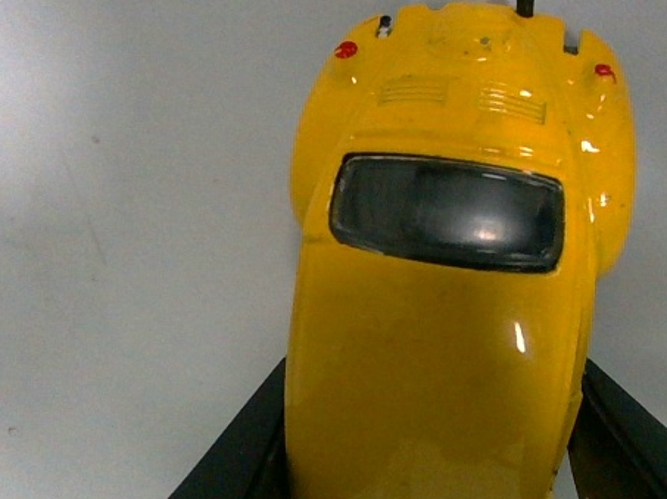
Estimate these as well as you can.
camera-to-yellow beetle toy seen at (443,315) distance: 6.9 centimeters.
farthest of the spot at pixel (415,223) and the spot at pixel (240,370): The spot at pixel (240,370).
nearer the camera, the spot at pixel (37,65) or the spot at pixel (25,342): The spot at pixel (37,65).
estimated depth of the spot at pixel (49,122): 12.2 centimeters.
